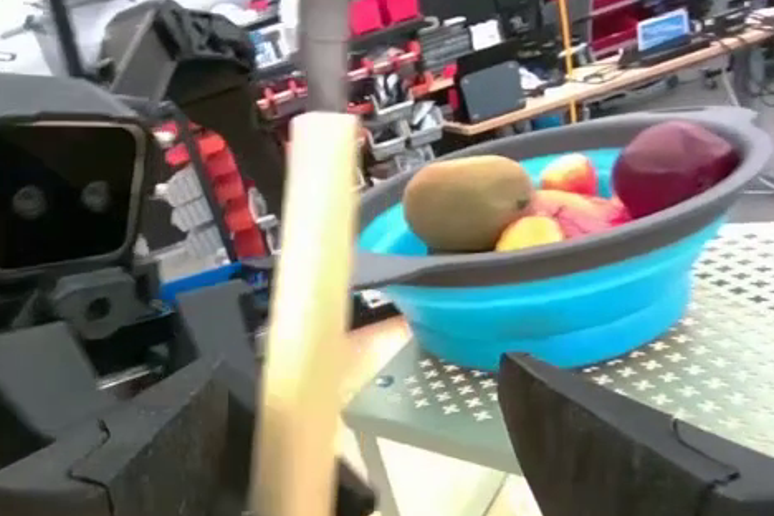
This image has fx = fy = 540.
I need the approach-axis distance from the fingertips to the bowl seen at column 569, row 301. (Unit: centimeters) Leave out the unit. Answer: 10.0
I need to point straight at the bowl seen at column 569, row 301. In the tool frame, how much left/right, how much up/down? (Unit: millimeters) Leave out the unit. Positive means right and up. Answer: (92, -26)
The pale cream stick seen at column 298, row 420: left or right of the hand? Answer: left
